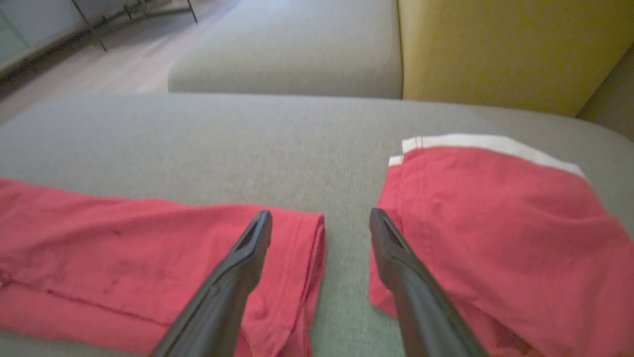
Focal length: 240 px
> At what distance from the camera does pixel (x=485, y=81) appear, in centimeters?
39.4 centimeters
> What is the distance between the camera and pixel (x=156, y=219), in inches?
7.7 inches
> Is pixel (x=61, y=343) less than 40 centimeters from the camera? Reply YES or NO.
YES
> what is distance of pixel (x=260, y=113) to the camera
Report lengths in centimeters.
33.4 centimeters
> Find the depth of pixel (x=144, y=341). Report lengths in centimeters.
15.7 centimeters
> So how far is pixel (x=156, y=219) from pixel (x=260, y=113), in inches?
7.9 inches
